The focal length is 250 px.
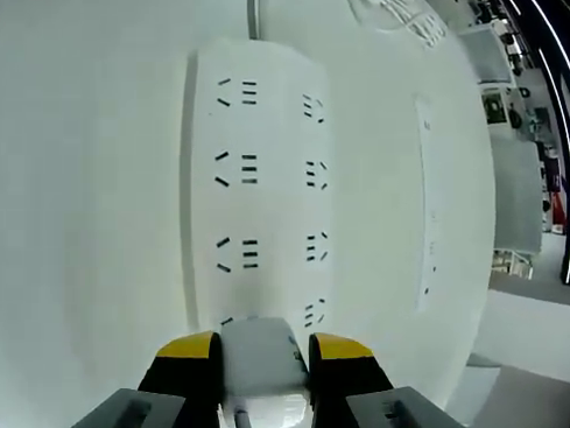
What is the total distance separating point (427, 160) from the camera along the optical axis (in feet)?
0.94

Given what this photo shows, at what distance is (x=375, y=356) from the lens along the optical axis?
0.805 feet

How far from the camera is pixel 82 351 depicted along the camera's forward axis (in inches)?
4.04

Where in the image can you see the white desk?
(46, 183)

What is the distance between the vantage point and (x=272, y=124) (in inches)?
5.19

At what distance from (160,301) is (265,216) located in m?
0.09

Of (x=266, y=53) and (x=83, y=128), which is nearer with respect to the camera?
(x=83, y=128)

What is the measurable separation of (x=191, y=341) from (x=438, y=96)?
467 mm

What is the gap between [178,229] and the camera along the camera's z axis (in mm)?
136

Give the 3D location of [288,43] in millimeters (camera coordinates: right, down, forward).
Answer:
(6, -145, 174)

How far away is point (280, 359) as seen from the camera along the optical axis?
0.289 ft

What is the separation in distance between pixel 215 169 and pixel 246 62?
7.2cm

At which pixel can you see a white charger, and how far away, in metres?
[266,372], 0.080 metres

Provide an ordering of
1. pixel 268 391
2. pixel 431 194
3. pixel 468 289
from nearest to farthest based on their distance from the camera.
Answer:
pixel 268 391 < pixel 431 194 < pixel 468 289

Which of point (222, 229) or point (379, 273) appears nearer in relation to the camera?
point (222, 229)

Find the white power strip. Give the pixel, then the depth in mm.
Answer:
(255, 170), 127 mm

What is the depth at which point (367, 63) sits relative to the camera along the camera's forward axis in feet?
0.74

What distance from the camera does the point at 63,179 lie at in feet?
0.33

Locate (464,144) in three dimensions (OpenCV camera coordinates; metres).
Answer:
(0.369, -0.147, 0.392)

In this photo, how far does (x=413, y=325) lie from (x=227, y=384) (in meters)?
0.31
